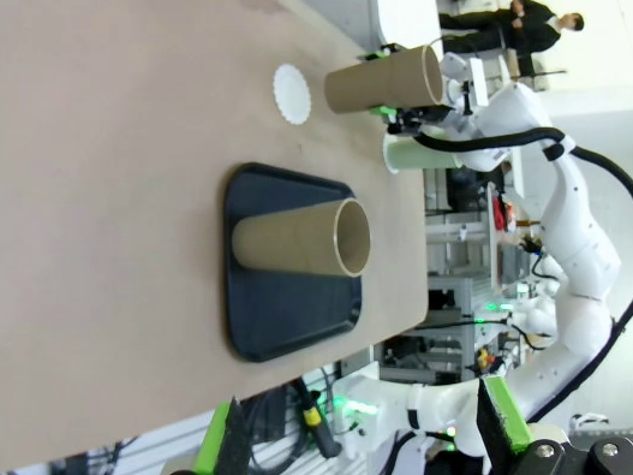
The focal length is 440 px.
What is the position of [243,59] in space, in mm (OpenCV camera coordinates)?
(-101, -239, 551)

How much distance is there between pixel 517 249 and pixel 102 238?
8.426 ft

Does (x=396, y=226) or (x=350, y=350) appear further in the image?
(x=396, y=226)

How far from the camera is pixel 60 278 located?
0.347 m

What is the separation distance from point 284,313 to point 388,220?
401 millimetres

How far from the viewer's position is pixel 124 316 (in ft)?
1.331

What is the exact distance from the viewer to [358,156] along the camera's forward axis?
82.4 cm

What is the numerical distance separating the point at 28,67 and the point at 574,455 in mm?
443

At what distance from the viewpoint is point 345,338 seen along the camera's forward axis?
77.8 cm

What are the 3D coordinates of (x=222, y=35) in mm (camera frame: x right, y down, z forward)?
(-124, -261, 518)

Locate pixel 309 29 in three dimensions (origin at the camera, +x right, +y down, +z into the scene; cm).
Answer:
(-1.5, -35.1, 68.3)

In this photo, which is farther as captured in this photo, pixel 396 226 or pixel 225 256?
pixel 396 226

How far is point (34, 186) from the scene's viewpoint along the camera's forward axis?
0.325 m

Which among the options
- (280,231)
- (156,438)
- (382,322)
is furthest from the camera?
(382,322)

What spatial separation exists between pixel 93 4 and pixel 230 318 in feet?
1.286

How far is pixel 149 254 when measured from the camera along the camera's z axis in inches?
17.15

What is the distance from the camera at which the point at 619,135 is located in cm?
336.6

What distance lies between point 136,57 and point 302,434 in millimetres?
835

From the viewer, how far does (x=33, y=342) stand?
1.049 ft

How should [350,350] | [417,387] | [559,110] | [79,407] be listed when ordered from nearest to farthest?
[79,407], [350,350], [417,387], [559,110]

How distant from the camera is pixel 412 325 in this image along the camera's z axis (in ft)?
3.487

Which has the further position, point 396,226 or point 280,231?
point 396,226

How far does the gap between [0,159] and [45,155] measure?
1.76 inches
